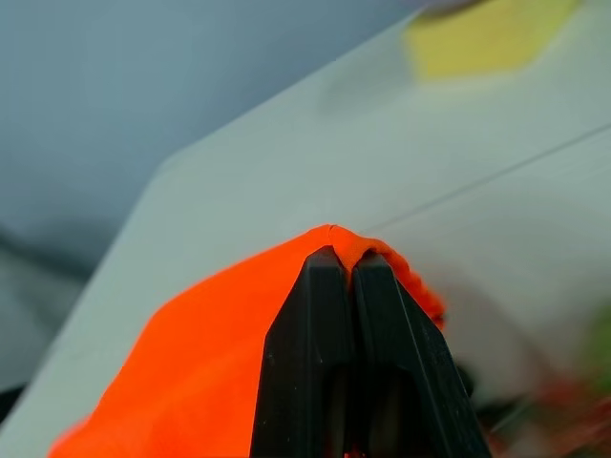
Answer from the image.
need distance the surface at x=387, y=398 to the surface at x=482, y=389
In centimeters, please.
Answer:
I'd say 9.9 cm.
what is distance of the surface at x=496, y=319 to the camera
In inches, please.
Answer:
The camera is 6.1 in from the surface at x=496, y=319.
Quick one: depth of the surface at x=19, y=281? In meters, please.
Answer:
Somewhere near 0.795 m.
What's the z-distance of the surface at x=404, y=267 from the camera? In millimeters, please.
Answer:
It's 113 mm away.
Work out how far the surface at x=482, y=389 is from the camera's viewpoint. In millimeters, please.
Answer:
Roughly 138 mm from the viewpoint.
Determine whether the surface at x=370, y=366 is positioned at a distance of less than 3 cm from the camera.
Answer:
no
